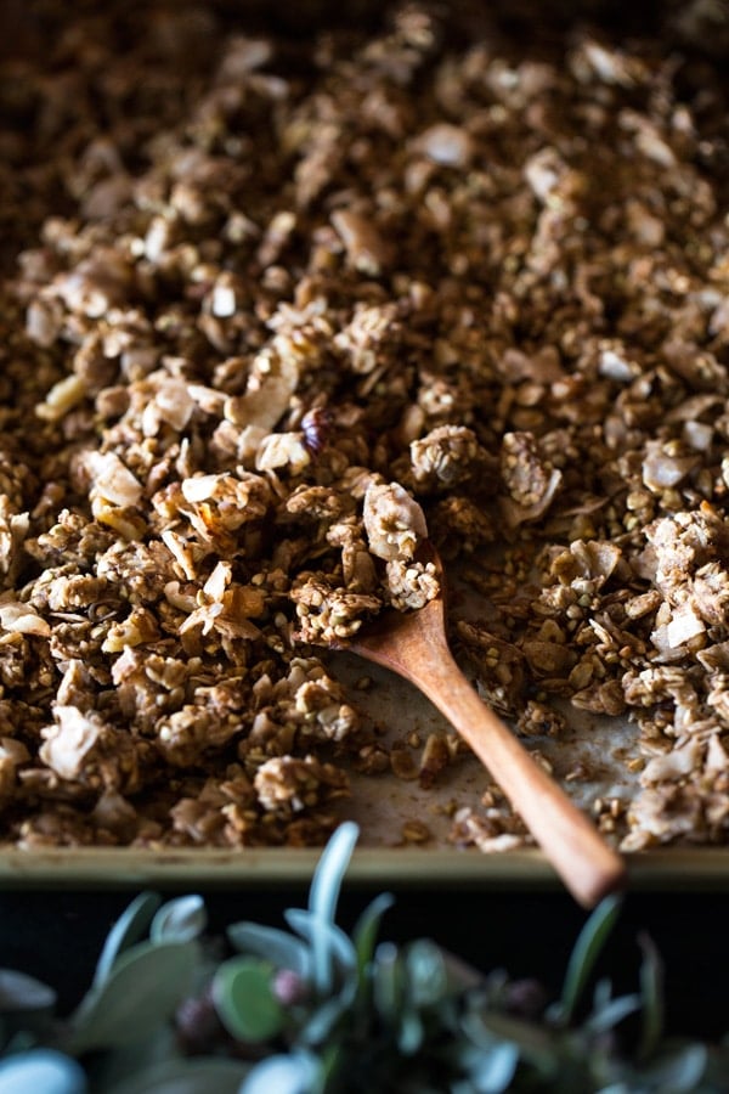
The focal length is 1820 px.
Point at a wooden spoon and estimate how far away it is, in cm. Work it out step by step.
Location: (493, 744)
Edge pixels: (389, 613), (608, 892)
Span in pixels = √((608 − 389)² + (892 − 613)²) = 355 px
Actual span ≈ 9.5 cm
Depth = focal length × actual span ÷ span in pixels = 1820 × 9.5 ÷ 355 = 48.7 cm
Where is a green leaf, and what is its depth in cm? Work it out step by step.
Location: (328, 897)
Edge pixels: (316, 990), (345, 821)
Span in pixels = √((345 − 316)² + (990 − 821)²) = 171 px
Actual span ≈ 4.2 cm
Depth = focal length × actual span ÷ span in pixels = 1820 × 4.2 ÷ 171 = 44.7 cm
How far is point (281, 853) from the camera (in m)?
0.479
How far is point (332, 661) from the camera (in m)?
0.547
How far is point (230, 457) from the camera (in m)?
0.572
